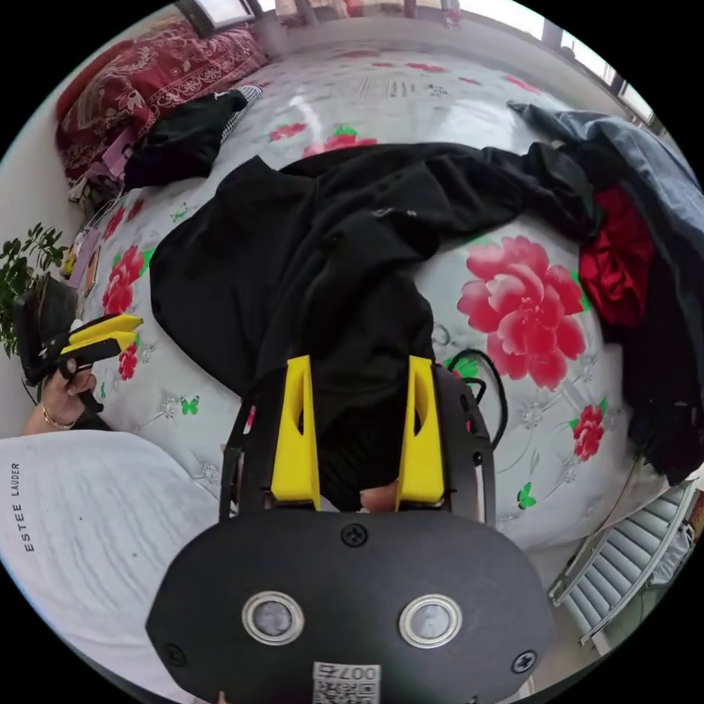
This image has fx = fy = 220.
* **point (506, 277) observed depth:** 0.204 m
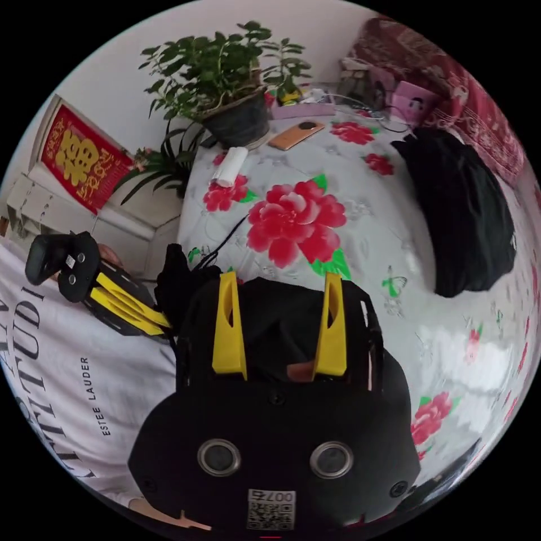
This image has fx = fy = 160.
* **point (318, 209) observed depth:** 0.274 m
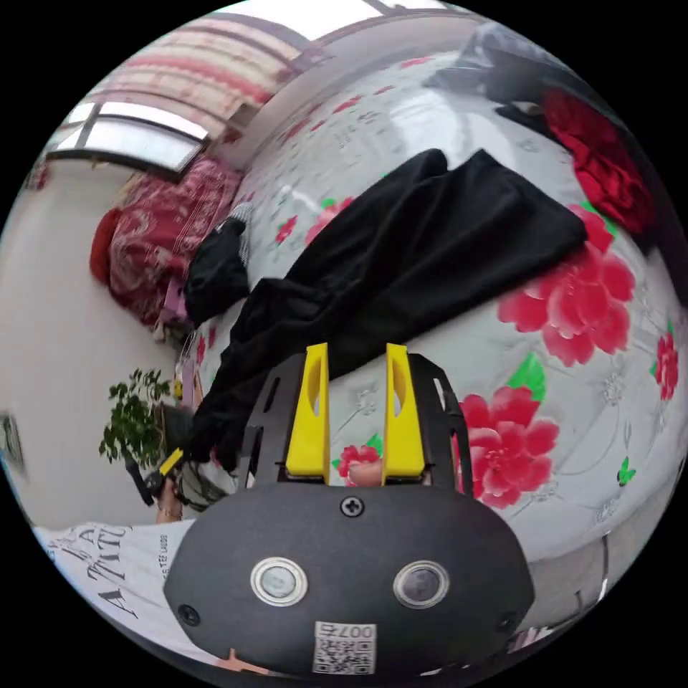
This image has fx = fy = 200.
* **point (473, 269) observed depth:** 0.176 m
